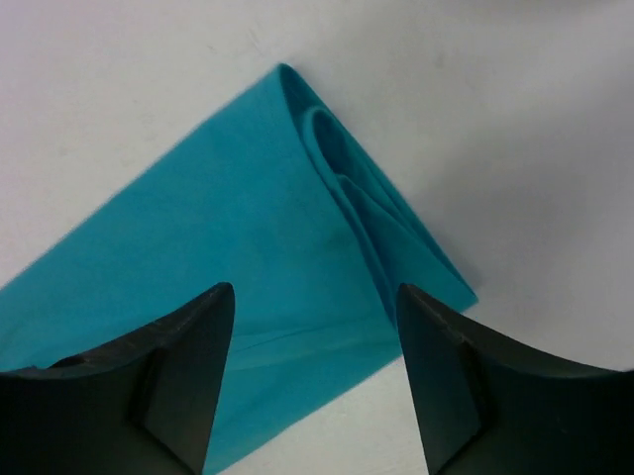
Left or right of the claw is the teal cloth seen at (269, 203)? The teal cloth? left.
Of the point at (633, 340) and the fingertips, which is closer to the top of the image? The fingertips are closer to the top edge than the point at (633, 340).
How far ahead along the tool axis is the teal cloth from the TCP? Around 84 mm to go.
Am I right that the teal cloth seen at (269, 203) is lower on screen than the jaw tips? No.
